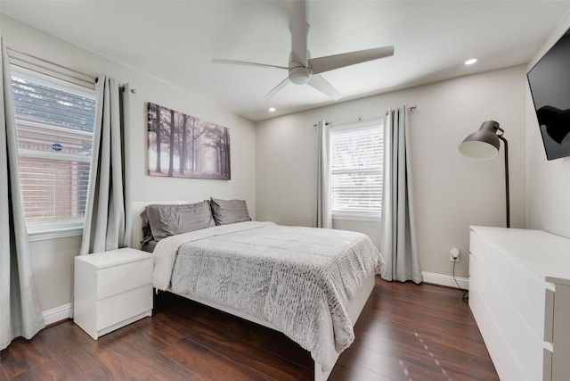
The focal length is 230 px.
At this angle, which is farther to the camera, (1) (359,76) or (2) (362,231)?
(2) (362,231)

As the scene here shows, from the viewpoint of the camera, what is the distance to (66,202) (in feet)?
7.02

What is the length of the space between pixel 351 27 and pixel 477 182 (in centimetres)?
223

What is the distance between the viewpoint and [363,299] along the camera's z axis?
2.16m

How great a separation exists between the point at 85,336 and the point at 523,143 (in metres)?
4.53

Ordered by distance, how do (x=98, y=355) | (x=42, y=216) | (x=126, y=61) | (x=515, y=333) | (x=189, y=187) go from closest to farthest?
(x=515, y=333) → (x=98, y=355) → (x=42, y=216) → (x=126, y=61) → (x=189, y=187)

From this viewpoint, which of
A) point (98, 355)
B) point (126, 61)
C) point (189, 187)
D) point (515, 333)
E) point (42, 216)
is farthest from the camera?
point (189, 187)

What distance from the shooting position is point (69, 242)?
6.91 feet

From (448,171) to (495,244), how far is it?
4.85ft

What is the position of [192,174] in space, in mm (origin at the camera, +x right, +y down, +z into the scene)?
(-1305, -227, 3209)

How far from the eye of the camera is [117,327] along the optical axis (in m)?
1.90

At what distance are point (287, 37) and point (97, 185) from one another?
2.26 meters

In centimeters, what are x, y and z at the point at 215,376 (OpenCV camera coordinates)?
(-43, 116, 142)

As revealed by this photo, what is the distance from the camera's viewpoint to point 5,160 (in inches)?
66.1

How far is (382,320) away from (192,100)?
3.49 m

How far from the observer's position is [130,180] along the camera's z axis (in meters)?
2.39

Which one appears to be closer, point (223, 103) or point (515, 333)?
point (515, 333)

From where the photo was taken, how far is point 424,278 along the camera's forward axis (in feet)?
9.46

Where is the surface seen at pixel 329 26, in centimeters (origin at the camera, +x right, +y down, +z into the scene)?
(37, -136, 188)

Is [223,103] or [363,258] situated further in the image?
[223,103]

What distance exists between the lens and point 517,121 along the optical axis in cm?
245

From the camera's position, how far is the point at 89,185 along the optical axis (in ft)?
6.91

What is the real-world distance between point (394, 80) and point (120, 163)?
10.7ft
